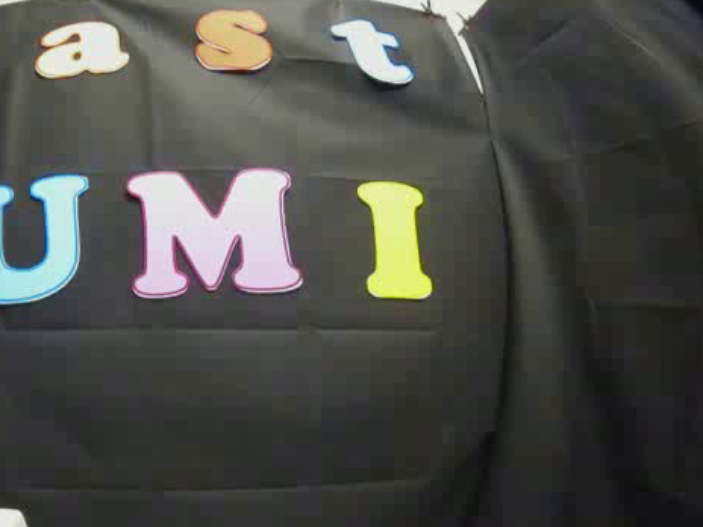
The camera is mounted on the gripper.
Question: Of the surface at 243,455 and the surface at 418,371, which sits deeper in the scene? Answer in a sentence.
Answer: That's the surface at 418,371.

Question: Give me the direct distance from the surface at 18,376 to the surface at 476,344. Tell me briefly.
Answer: Just about 98.4 centimeters.

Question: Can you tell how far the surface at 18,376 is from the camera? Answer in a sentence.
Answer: That's 74.1 centimeters.

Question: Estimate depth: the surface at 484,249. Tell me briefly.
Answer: Close to 121.2 centimeters.

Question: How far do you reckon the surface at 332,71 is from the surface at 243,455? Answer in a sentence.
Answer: That's roughly 111.1 centimeters.

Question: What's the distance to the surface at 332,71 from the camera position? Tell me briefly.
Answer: 127.8 centimeters, roughly.

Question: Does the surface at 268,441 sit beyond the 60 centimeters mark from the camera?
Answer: Yes.

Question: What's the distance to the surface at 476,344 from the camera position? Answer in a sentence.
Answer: Its depth is about 112.6 centimeters.

